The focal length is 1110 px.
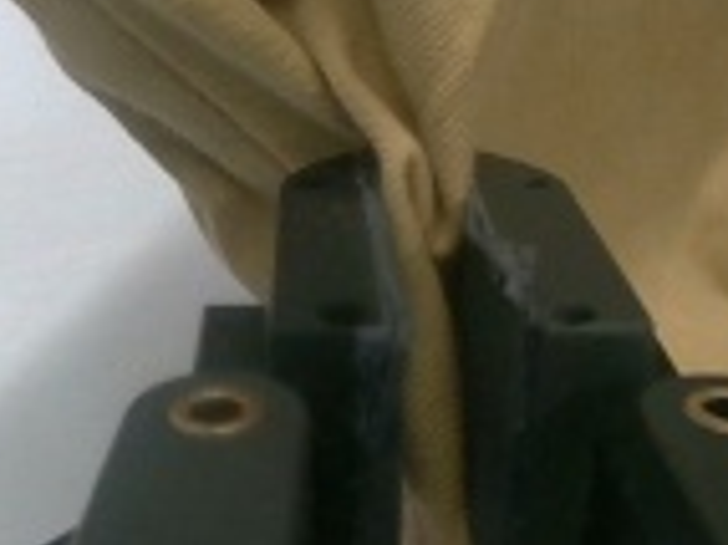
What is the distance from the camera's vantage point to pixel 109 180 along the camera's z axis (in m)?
0.23

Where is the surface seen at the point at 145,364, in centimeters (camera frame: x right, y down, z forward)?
(-4.0, 1.7, 19.9)

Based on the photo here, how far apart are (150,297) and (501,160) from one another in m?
0.11

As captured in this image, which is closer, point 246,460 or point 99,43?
point 246,460

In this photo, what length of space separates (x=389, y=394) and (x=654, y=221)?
80 mm

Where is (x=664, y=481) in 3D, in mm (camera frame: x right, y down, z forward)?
(19, 13, 70)

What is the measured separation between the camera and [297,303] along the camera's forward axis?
0.08m

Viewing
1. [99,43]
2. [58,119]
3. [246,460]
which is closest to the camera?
[246,460]

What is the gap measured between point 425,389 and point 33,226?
0.14m

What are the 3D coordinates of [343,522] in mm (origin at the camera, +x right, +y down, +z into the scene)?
(-2, 19, 84)

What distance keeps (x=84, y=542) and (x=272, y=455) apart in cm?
1.4

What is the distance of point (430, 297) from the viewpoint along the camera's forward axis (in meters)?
0.10

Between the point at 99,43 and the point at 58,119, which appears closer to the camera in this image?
the point at 99,43

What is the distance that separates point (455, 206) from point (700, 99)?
60 millimetres

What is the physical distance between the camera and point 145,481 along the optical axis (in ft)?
0.22

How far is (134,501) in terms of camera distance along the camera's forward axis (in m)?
0.07

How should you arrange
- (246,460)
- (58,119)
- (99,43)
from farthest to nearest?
(58,119) → (99,43) → (246,460)

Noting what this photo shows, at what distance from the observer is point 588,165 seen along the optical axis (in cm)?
13.7

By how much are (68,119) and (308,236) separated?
0.504ft

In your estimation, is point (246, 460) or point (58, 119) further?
point (58, 119)

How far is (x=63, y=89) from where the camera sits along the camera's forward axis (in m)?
0.24

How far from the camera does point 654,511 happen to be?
7.1 cm

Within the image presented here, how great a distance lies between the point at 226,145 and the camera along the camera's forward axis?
118mm
